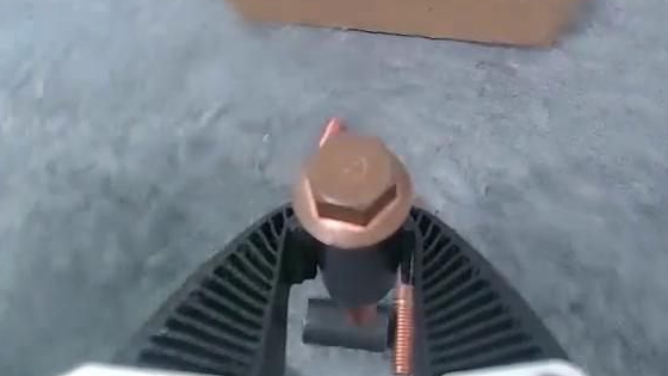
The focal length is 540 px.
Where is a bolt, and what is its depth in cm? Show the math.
Position in the image: (351, 171)
Opposite edges: (307, 168), (396, 188)
Size in pixels = √((396 - 307)² + (188 - 168)²) = 91 px
True size ≈ 1.8 cm
Depth = focal length × true size / size in pixels = 540 × 1.8 / 91 = 10.7 cm
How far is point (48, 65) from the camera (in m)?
0.287
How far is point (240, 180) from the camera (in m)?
0.263
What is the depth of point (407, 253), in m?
0.118
